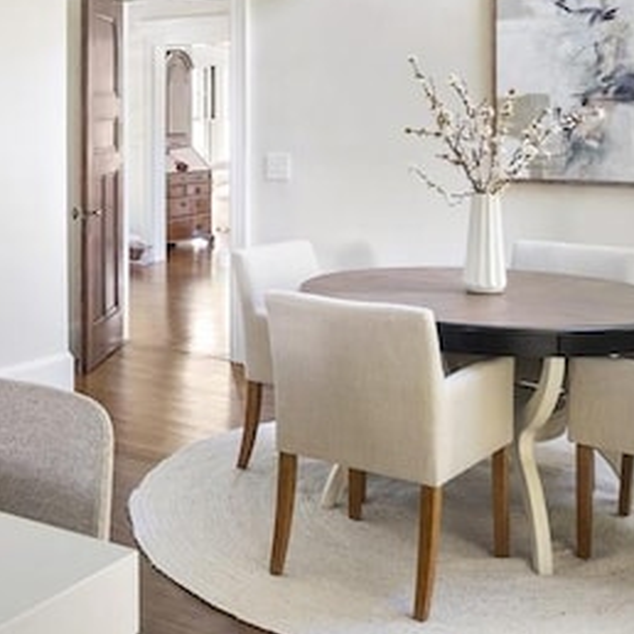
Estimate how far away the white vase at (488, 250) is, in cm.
351.0
